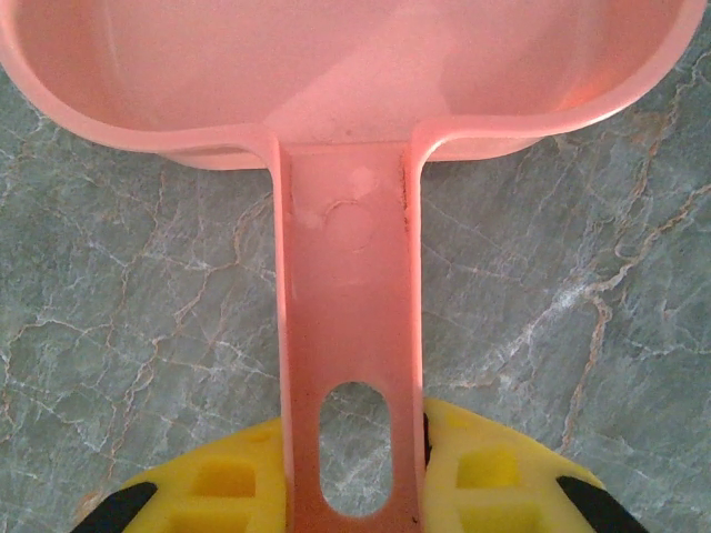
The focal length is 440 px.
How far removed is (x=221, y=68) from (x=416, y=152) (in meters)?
0.07

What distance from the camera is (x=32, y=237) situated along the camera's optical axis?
121mm

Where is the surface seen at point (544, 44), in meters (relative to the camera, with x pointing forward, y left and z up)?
(0.110, -0.049, 0.057)

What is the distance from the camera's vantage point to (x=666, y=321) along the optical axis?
0.397 ft

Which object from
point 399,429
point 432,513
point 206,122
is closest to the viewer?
point 432,513

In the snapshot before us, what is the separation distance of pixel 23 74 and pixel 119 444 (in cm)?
10.0

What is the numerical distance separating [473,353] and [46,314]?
0.399 feet

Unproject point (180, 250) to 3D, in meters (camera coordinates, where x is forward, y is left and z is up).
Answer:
(0.120, 0.047, 0.005)

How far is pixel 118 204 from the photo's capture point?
11.9 cm

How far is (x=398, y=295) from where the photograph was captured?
0.259 ft

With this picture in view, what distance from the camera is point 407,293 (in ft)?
0.26

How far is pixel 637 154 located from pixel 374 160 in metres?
0.08

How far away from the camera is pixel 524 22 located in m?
0.11

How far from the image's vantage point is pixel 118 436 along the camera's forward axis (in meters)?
0.13

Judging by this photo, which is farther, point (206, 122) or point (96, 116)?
point (206, 122)

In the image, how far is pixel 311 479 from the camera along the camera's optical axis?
3.08 inches

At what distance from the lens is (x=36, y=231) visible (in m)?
0.12

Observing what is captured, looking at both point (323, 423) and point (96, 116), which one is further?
point (323, 423)

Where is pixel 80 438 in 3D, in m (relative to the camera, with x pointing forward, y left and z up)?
(0.127, 0.079, -0.050)

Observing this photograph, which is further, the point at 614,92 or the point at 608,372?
the point at 608,372

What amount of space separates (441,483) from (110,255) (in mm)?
104

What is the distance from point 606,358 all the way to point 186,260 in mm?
121

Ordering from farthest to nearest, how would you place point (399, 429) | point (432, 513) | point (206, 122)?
point (206, 122), point (399, 429), point (432, 513)
